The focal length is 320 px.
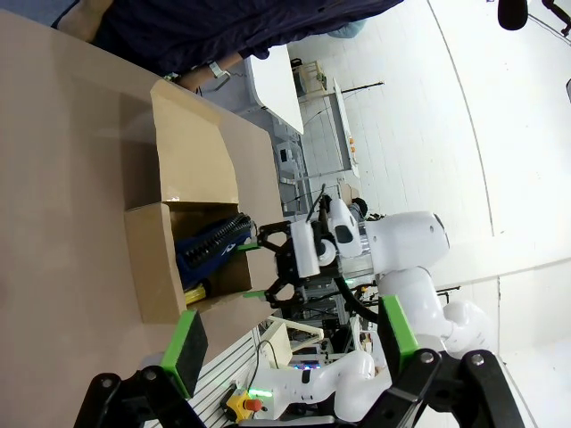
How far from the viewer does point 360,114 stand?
4112 mm

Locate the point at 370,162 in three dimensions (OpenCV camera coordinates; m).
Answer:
(1.104, -0.730, 4.104)

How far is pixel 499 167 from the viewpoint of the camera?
348.3 centimetres

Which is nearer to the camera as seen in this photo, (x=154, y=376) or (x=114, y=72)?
(x=154, y=376)

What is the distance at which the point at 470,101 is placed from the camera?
357.6cm

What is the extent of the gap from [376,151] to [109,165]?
398.5 cm

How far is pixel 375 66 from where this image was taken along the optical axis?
4023 mm

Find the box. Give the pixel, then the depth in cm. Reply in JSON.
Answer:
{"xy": [153, 267], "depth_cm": 45.1}

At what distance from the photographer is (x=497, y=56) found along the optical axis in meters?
3.365

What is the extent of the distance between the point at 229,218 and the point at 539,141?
14.604ft

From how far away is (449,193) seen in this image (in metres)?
3.763

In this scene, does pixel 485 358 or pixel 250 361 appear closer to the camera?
pixel 485 358

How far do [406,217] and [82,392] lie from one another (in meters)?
0.539

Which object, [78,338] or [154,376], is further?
[78,338]

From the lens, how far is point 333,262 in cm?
47.1

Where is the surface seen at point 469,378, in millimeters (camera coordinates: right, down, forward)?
(63, 55, 89)

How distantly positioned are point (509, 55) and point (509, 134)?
3.837 feet

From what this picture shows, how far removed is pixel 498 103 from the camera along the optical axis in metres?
3.426
